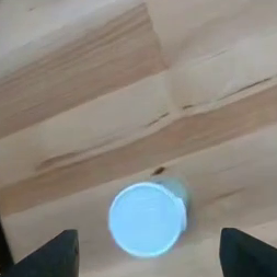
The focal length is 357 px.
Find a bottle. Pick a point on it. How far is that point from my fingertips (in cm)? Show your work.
Where the fingertips would meet: at (157, 243), depth ≈ 10.9 cm
Bottle: at (147, 218), depth ≈ 13.1 cm
Ahead = object depth − fingertip depth = 13.1 − 10.9 = 2.2 cm
Right of the fingertips ≈ -0.2 cm
Down from the fingertips ≈ -0.5 cm
Distance = √(ahead² + right² + down²) = √(2.2² + (-0.2)² + (-0.5)²) = 2.3 cm
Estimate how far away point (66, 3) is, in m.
0.198
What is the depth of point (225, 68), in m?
0.179
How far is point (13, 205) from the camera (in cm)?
21.5
